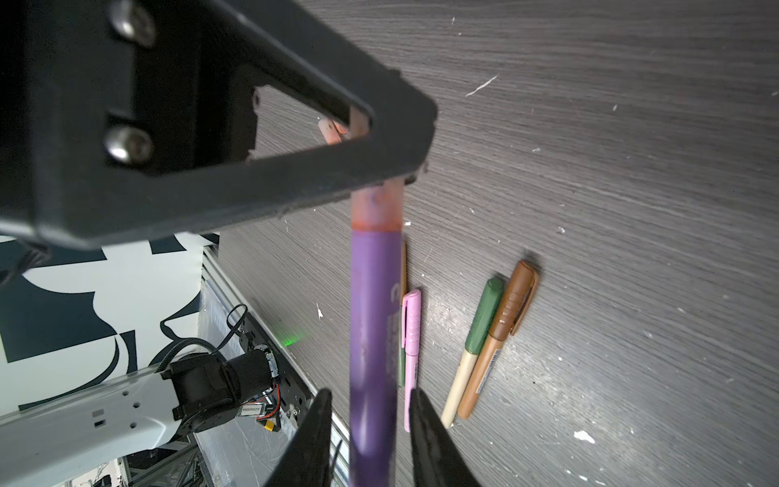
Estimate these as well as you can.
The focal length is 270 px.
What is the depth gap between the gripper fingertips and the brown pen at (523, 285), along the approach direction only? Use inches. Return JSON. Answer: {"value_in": 3.8}
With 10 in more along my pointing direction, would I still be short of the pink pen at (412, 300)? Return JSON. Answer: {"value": false}
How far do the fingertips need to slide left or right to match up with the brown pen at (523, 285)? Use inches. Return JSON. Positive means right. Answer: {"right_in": 4.0}
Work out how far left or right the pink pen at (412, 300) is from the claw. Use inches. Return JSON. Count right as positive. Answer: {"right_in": 1.2}
